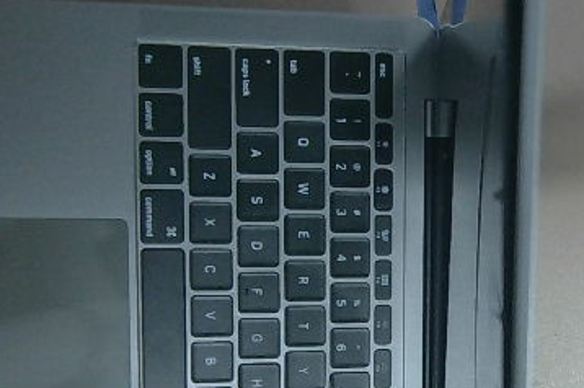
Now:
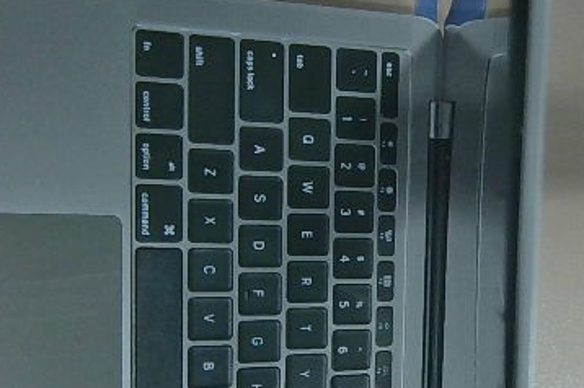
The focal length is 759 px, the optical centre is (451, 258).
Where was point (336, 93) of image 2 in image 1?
[330, 96]
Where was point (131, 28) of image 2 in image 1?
[133, 43]
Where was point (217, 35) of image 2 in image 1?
[214, 45]
